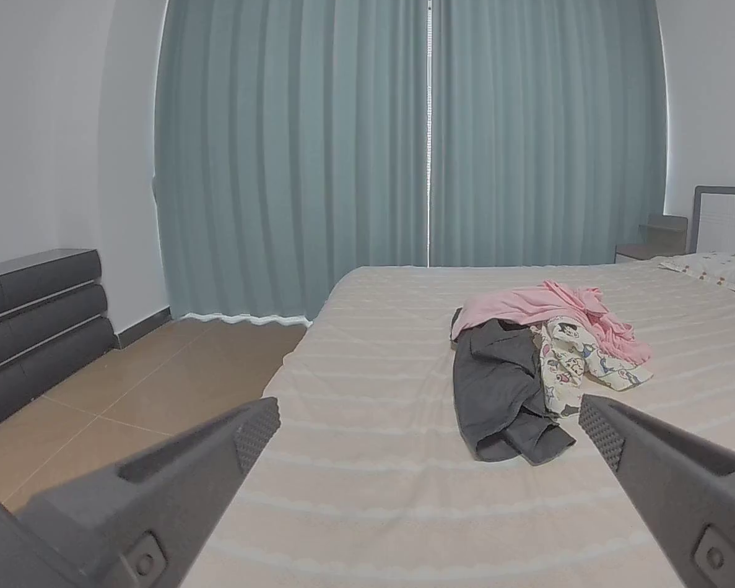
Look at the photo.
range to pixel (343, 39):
1.43 m
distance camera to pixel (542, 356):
0.52 m
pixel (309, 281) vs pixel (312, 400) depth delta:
1.29 m
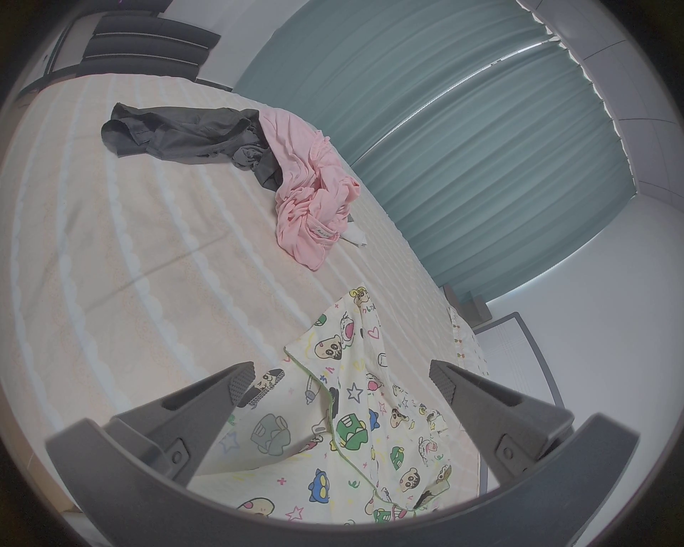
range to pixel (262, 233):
0.29 m
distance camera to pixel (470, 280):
1.44 m
